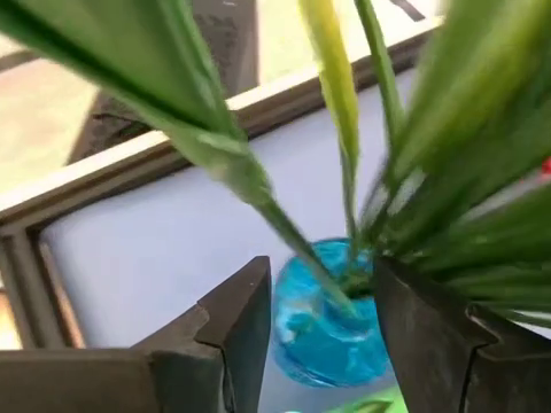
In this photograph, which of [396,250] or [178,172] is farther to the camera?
[178,172]

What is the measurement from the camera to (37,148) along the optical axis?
4.011 ft

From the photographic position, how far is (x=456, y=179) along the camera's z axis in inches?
3.63

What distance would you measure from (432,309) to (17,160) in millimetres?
1426

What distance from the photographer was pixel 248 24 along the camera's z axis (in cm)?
74.8

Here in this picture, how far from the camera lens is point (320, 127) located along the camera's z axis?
297 millimetres

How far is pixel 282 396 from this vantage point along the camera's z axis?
0.702 ft

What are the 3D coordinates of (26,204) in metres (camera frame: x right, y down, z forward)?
(-0.159, -0.001, 0.243)

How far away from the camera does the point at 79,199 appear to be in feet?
0.815

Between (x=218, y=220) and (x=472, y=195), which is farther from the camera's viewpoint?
(x=218, y=220)

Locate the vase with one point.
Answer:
(318,327)

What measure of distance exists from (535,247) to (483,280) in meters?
0.015

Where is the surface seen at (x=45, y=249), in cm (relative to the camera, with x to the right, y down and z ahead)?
(-14.7, 2.8, 24.1)

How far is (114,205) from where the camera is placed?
0.850 ft

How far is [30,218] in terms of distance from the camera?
0.239 meters

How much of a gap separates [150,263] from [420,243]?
0.622 ft

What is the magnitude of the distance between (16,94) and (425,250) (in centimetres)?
159.5

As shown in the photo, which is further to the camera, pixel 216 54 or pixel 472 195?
pixel 216 54
